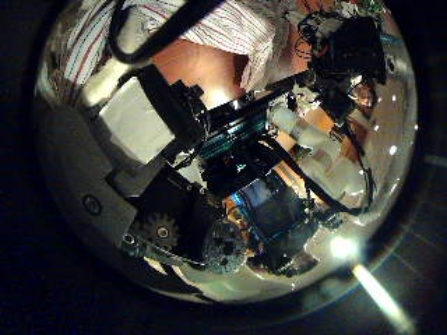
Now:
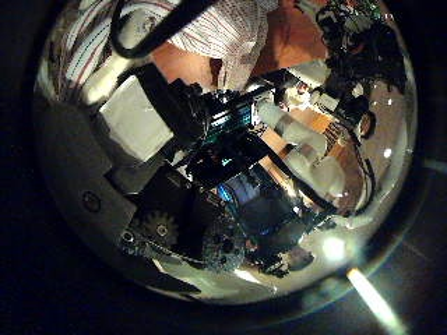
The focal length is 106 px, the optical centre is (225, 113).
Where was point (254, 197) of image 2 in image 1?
[266, 200]
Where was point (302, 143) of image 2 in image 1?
[316, 147]
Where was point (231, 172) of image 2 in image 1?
[245, 178]
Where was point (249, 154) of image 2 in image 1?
[263, 159]
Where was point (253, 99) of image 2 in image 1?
[268, 104]
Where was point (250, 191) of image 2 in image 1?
[261, 195]
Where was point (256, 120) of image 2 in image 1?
[270, 125]
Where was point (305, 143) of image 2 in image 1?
[319, 147]
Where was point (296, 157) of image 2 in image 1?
[313, 161]
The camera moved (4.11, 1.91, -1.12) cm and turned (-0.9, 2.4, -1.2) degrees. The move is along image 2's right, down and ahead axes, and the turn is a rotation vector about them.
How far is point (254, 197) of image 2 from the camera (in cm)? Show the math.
Same point in image 1: (266, 200)
Lens distortion: too large to triangulate
Estimated depth ≈ 60.9 cm
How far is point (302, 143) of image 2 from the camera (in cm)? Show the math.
Same point in image 1: (316, 147)
Lens distortion: too large to triangulate
Estimated depth ≈ 30.3 cm
